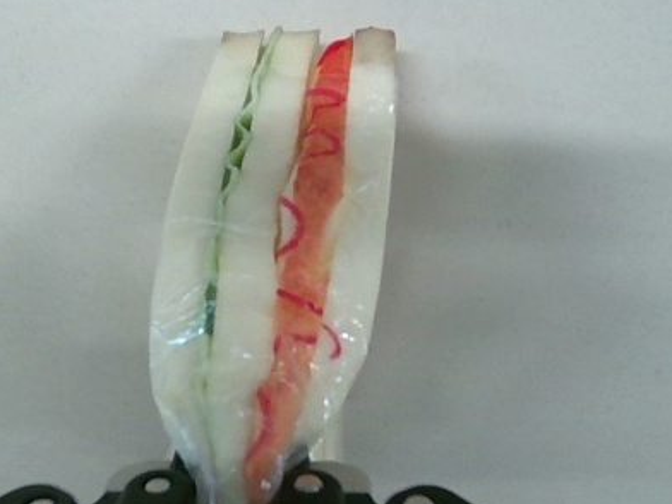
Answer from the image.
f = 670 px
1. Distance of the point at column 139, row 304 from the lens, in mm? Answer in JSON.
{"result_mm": 226}
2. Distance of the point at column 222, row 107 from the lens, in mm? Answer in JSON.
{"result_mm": 156}
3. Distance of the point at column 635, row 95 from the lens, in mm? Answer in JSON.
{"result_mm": 211}
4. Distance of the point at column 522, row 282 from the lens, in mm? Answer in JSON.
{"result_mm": 230}
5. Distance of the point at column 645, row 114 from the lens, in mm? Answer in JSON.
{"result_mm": 213}
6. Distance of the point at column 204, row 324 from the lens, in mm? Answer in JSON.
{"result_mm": 136}
